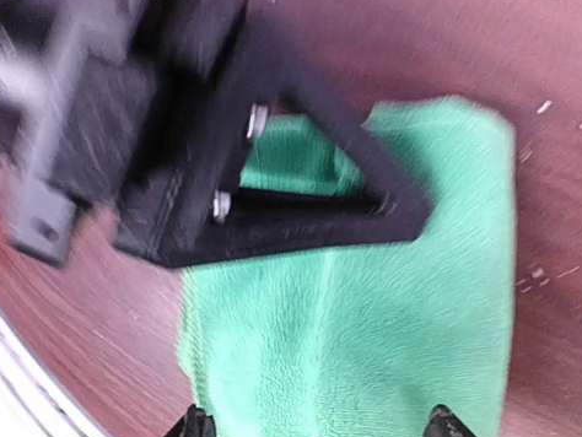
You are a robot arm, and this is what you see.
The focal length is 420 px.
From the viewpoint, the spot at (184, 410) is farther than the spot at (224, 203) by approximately eleven centimetres.
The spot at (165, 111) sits eight centimetres from the camera.
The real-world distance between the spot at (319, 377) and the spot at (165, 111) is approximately ten centimetres.
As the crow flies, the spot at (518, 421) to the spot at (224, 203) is sixteen centimetres.
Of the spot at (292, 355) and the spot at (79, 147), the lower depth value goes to the spot at (79, 147).
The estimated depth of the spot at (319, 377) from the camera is fourteen centimetres.
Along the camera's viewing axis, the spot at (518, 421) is fifteen centimetres out.
